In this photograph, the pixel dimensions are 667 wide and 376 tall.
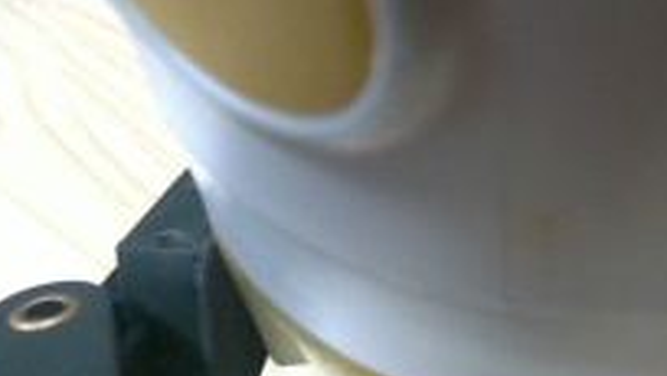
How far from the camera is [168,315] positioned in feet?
0.25

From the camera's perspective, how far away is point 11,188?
0.880 ft

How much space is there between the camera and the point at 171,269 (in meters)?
0.08

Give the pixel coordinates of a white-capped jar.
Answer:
[596, 60]

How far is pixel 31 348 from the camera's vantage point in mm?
67

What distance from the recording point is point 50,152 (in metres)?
0.28

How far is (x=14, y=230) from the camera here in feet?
0.84

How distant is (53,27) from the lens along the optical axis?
1.052ft

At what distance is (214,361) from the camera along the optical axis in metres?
0.08
